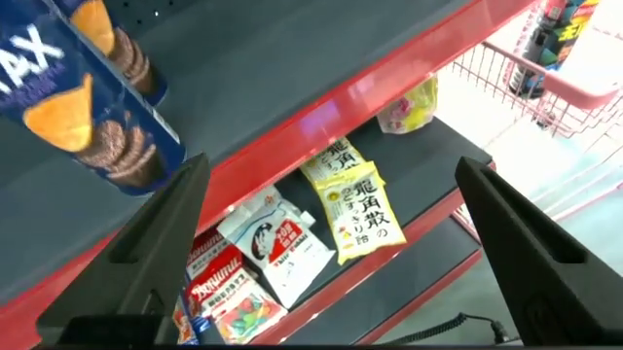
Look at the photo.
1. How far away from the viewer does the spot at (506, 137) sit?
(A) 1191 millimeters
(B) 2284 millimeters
A
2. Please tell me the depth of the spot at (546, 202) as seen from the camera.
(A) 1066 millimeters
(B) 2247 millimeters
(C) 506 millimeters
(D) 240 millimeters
A
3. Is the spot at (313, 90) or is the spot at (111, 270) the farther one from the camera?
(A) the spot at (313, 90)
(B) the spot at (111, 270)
A
